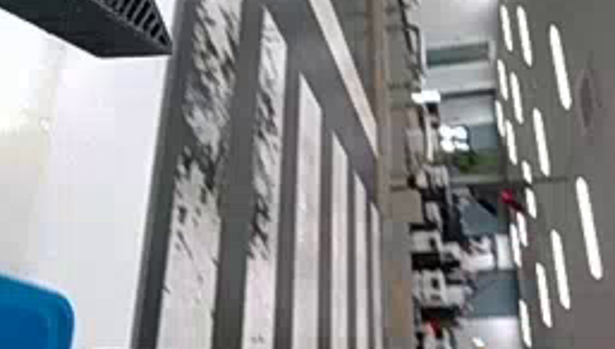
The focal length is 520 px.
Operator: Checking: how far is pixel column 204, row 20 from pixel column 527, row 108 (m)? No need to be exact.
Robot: My estimate is 7.36m.
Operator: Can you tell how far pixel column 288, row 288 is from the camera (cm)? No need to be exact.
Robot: Looks like 323cm.
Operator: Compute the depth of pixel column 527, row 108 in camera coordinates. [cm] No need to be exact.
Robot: Roughly 855cm from the viewpoint.
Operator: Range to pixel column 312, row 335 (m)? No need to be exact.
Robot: The depth is 3.59m.
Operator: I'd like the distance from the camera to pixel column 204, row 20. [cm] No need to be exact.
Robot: 254cm from the camera.
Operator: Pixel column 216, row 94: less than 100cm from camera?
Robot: nope
